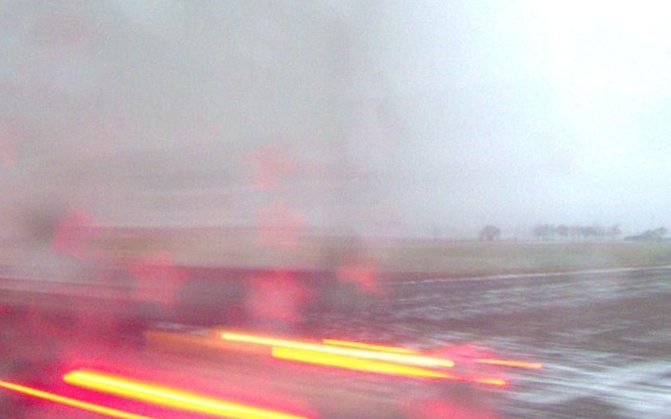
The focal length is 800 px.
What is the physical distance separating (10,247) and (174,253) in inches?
44.3

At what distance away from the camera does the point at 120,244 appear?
10.4ft

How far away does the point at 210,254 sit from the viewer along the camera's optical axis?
2851 millimetres

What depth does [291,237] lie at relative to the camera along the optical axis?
257cm

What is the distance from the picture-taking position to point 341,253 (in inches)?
95.8

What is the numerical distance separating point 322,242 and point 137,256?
92cm

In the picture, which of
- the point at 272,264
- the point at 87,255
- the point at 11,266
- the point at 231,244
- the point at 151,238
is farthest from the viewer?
the point at 11,266

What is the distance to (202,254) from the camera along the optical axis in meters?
2.86

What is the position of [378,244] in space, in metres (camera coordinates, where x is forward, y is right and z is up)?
(2.39, 0.13, -0.10)

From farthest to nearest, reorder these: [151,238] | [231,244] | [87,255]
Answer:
[87,255] > [151,238] > [231,244]

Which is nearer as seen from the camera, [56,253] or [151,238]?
[151,238]

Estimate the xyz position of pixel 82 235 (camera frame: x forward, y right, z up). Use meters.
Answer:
(3.31, -1.05, -0.11)

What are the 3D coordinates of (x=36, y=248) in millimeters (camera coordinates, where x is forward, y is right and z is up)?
(3455, -1298, -165)

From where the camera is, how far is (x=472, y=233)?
7.15 feet

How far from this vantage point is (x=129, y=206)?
3156mm

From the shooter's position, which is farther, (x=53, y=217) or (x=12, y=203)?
(x=12, y=203)

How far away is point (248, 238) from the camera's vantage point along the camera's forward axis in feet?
8.87

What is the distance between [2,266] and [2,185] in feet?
1.24

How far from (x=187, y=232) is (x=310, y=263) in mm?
529

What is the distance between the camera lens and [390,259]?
2.32 m

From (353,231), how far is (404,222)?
0.18m

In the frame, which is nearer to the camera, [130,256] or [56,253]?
[130,256]

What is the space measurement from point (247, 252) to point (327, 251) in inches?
23.8
